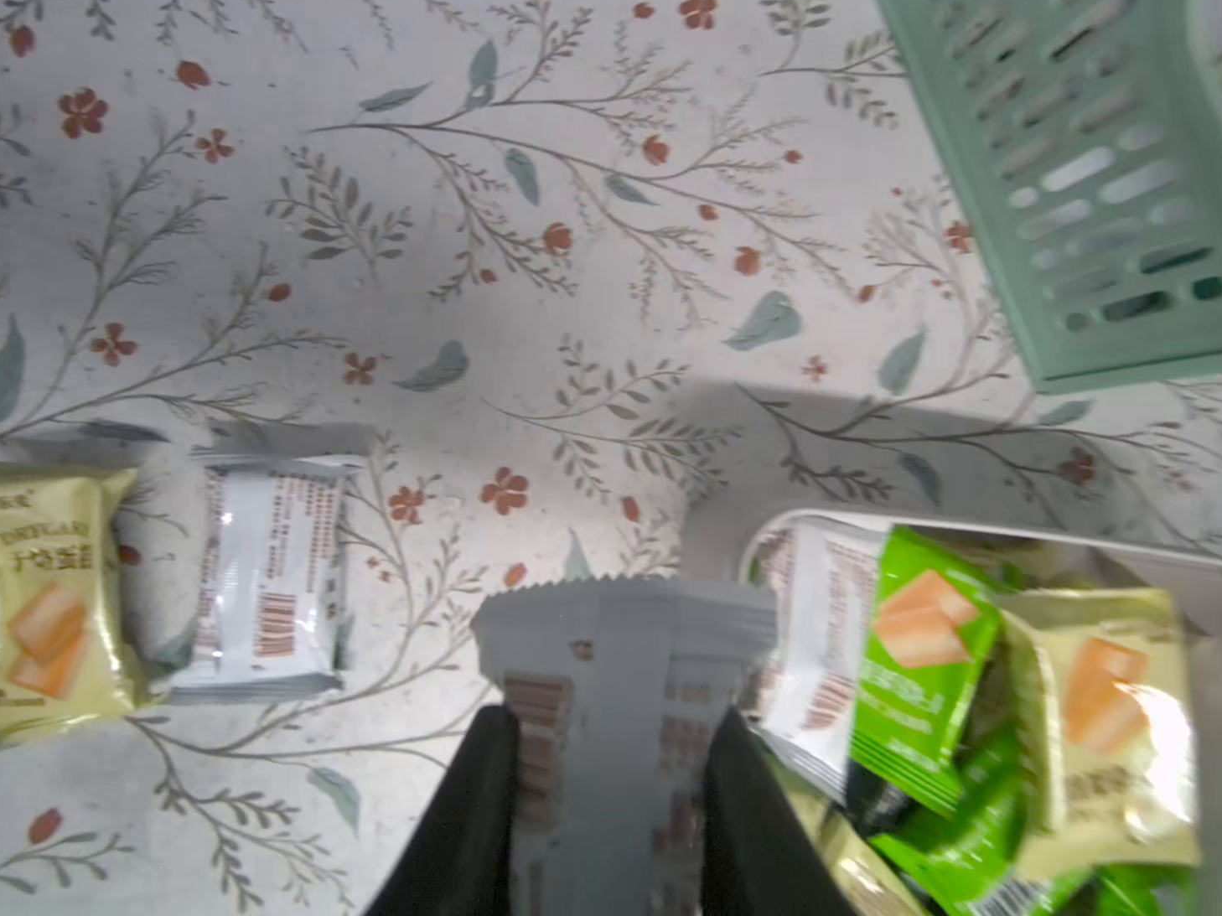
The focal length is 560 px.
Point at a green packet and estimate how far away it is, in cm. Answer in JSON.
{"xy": [932, 634], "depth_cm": 18.8}
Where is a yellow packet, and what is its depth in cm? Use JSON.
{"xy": [60, 680], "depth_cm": 17.2}
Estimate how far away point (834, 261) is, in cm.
23.5
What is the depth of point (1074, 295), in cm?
21.5
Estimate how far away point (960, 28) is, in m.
0.22
